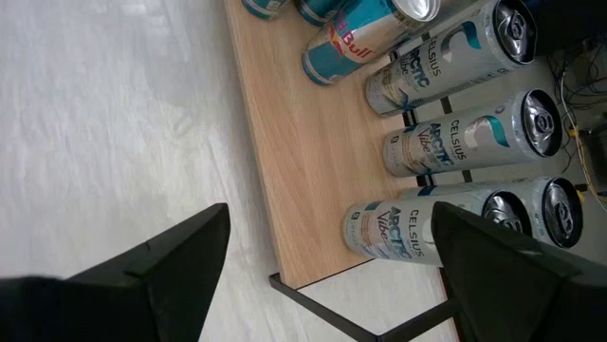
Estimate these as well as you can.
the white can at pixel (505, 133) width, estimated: 52 mm
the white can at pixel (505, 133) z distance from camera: 235 mm
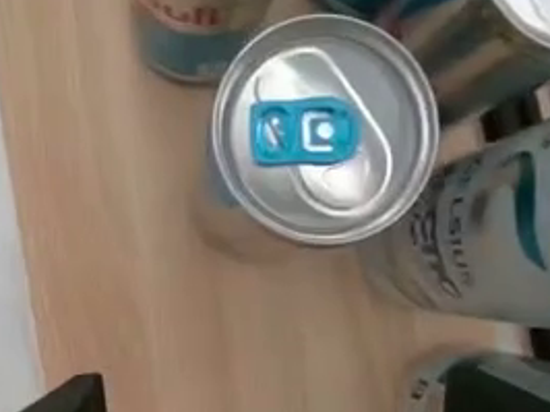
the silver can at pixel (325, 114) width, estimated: 53 mm
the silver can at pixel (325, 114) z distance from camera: 152 mm
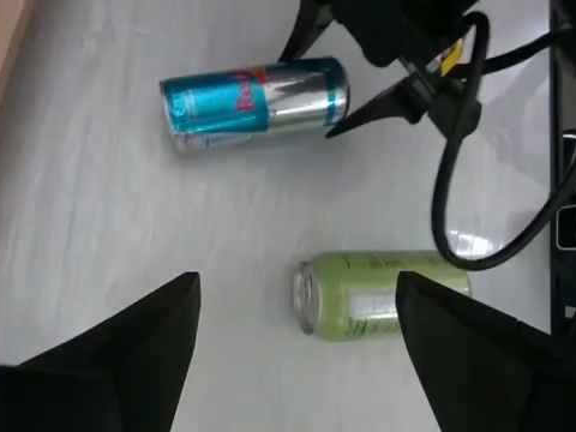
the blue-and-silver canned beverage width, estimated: 46 mm
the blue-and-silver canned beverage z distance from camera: 263 mm
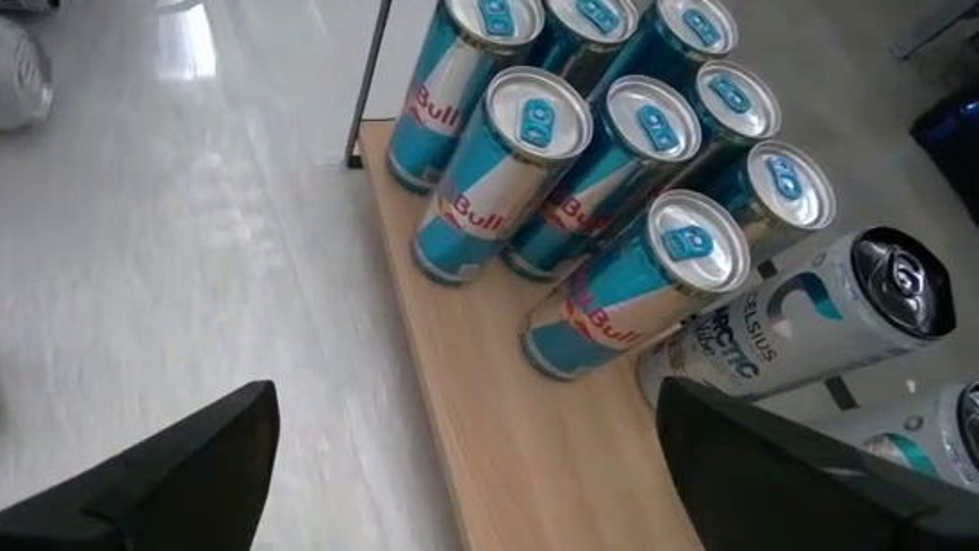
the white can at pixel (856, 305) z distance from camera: 242 mm
